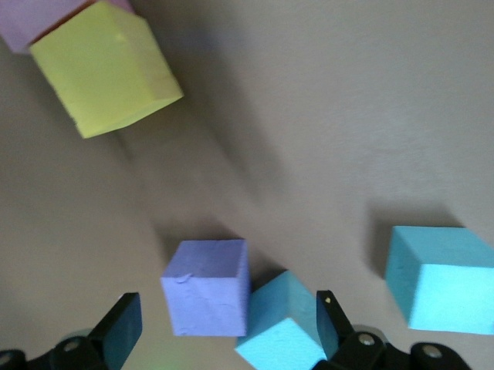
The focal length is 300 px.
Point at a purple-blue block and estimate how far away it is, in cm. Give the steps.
Location: (204, 279)
Opposite edges: (205, 240), (205, 335)
Apparent size = 335 − 240 = 95 px
Actual size ≈ 7.8 cm
Depth = focal length × actual size / apparent size = 300 × 7.8 / 95 = 24.6 cm
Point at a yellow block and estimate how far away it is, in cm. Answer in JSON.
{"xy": [105, 67], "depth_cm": 18.0}
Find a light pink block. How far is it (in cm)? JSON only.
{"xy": [26, 19], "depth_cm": 17.5}
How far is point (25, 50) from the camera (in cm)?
18.4
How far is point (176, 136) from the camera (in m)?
0.250
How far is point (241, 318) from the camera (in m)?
0.233
